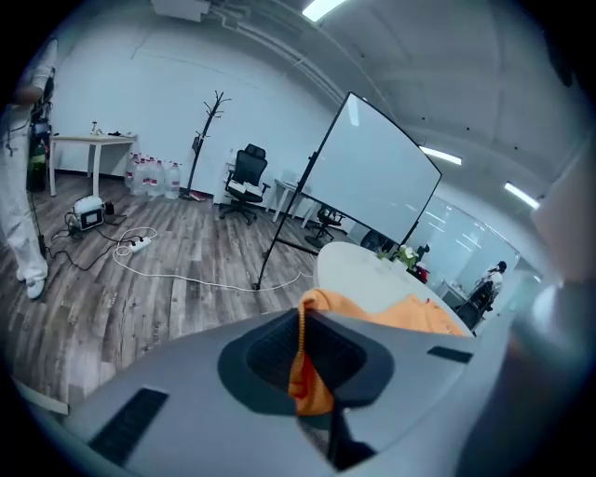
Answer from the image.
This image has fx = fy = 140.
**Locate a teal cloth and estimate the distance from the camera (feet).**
Not visible.

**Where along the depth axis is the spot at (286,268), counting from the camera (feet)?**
5.1

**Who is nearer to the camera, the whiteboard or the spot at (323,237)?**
whiteboard

